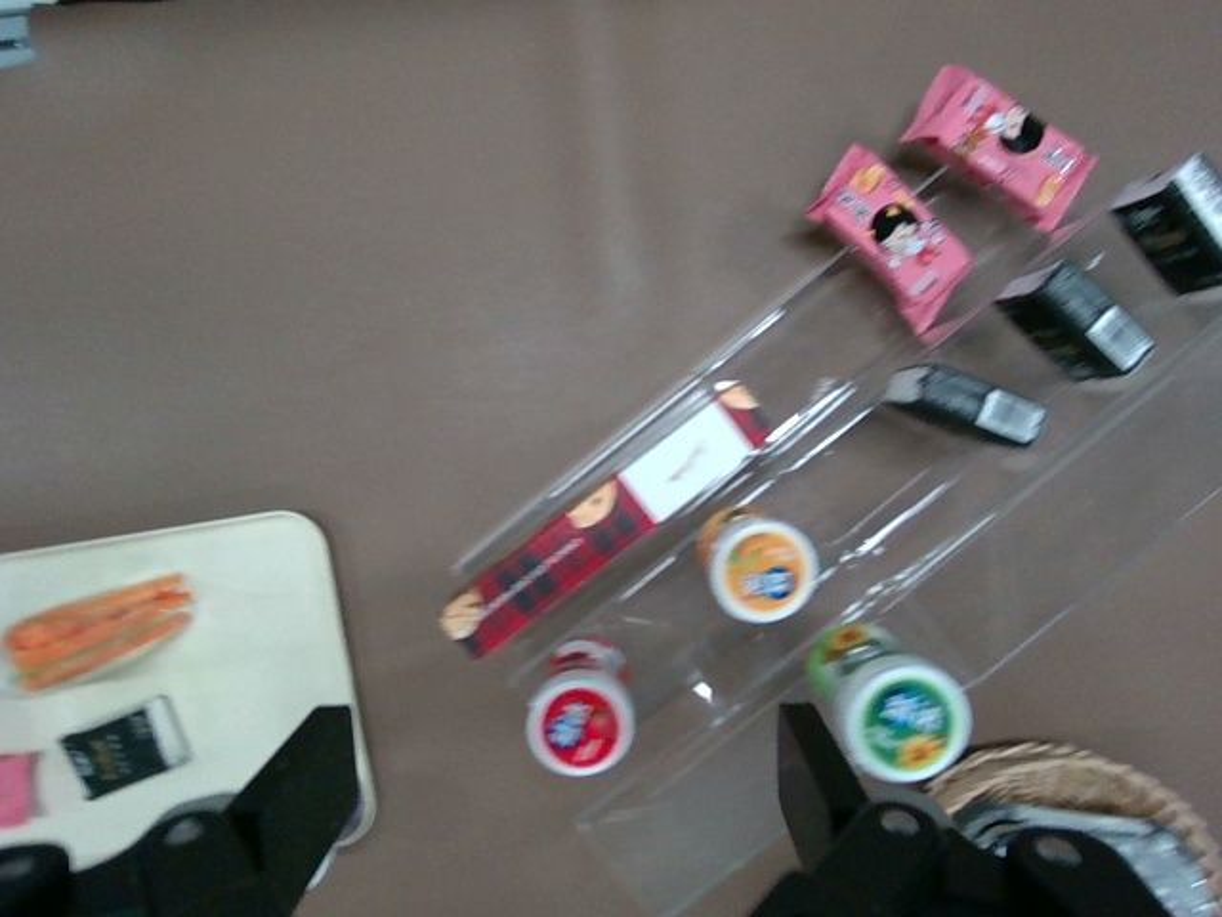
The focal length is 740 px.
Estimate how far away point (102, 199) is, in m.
0.56
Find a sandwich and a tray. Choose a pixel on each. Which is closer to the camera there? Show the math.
Sandwich: at (100, 627), depth ≈ 50.3 cm
Tray: at (258, 612), depth ≈ 56.9 cm
Depths: 50.3 < 56.9
Answer: sandwich
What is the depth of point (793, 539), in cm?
39.4
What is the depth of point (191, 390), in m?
0.56
